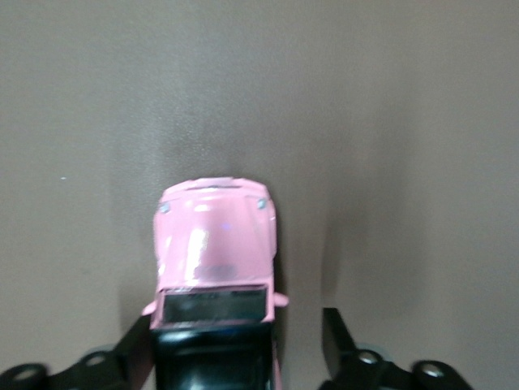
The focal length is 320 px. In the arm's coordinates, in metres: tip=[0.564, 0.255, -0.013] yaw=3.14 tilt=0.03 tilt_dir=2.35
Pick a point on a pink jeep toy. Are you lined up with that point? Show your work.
Pink jeep toy: at (212, 309)
Going straight down, the gripper lands at: (242, 317)
Offset right in the picture ≈ -0.010 m
Offset up in the picture ≈ 0.023 m
Picture right, in the arm's axes = (cos(yaw), sin(yaw)) = (cos(3.14), sin(3.14)) = (-1.000, 0.002)
Picture up, in the arm's axes = (-sin(yaw), cos(yaw)) = (-0.002, -1.000)
Move = offset right × picture right + offset up × picture up = -0.010 × (-1.000, 0.002) + 0.023 × (-0.002, -1.000) = (0.010, -0.023) m
New position = tip + move = (0.564, 0.255) + (0.010, -0.023) = (0.574, 0.232) m
Length of the move = √(0.010² + (-0.023)²) = 0.025 m
Lined up (within 0.02 m)? 0.025 ≥ 0.02, so no
